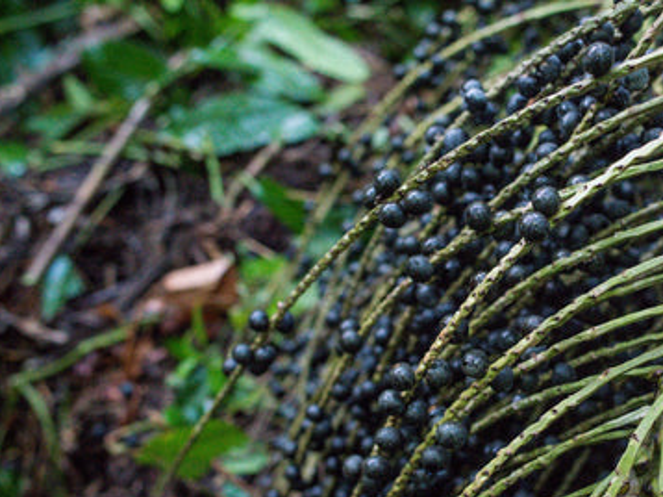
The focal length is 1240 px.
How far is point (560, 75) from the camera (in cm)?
55.0
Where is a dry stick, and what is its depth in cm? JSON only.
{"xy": [97, 177], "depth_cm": 83.0}
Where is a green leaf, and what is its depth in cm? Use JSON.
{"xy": [239, 123], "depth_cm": 80.3}
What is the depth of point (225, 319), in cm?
77.4
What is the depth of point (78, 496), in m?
0.741
